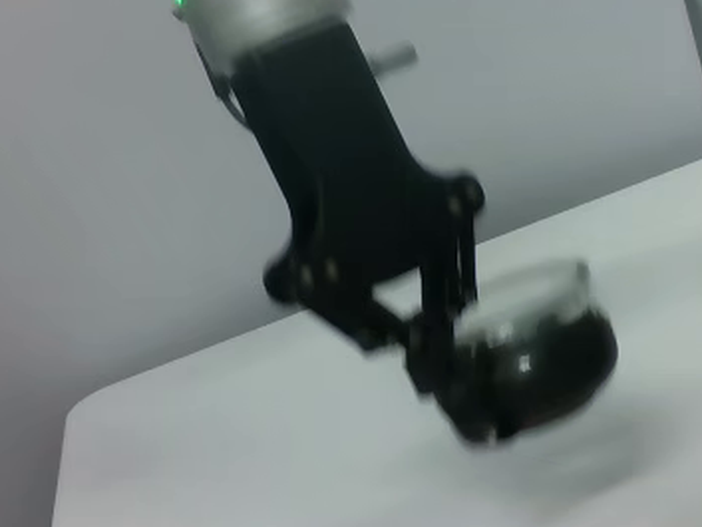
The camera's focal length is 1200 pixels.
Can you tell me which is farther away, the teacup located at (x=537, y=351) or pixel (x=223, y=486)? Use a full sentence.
Between the teacup located at (x=537, y=351) and pixel (x=223, y=486), the object deeper in the scene is pixel (x=223, y=486).
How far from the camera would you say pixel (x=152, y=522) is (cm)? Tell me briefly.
Pixel (x=152, y=522) sits 62.5 cm from the camera.
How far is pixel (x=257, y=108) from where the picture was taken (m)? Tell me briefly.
From the lens, pixel (x=257, y=108) is about 0.399 m away.
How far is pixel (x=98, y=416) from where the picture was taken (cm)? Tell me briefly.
Along the camera's viewing axis, pixel (x=98, y=416) is 77.9 cm out.
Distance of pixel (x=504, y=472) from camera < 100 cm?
Yes
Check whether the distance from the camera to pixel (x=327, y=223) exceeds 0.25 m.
Yes
